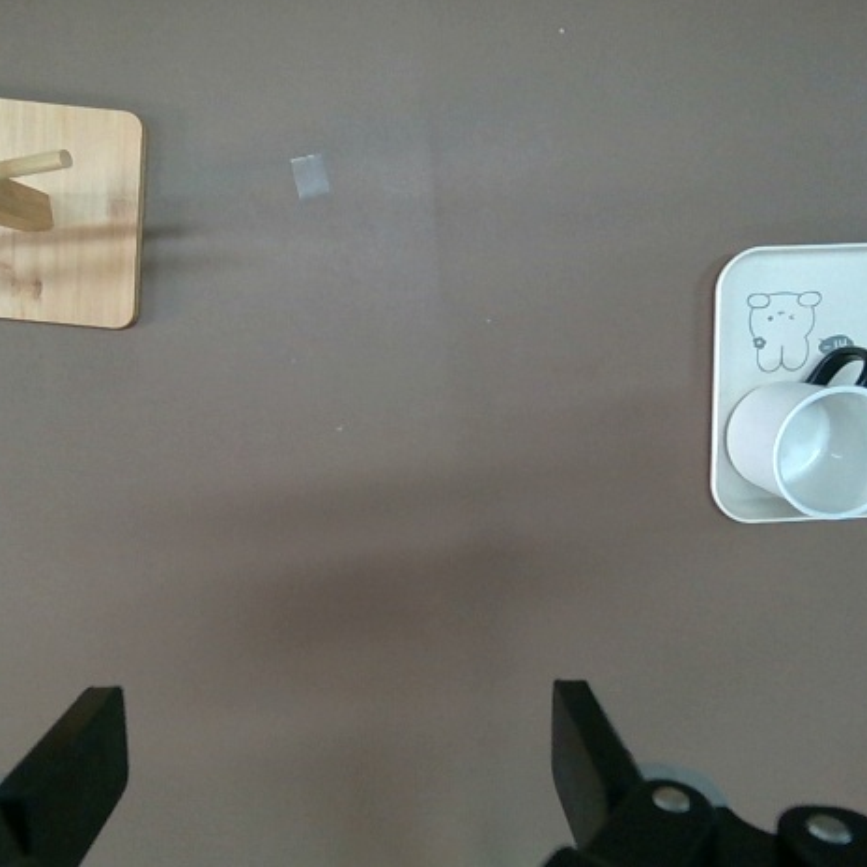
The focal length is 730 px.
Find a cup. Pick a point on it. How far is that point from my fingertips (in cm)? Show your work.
Where the fingertips would meet: at (343, 700), depth ≈ 16.4 cm
Cup: at (817, 441), depth ≈ 58.5 cm
Forward = object depth - fingertip depth = 58.5 - 16.4 = 42.1 cm
Right of the fingertips ≈ 35.9 cm
Down from the fingertips ≈ -5.0 cm
Total distance = sqrt(forward^2 + right^2 + down^2) = sqrt(42.1^2 + 35.9^2 + (-5.0)^2) = 55.6 cm
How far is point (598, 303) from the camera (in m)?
0.56
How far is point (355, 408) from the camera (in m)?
0.57
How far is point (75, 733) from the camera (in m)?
0.13
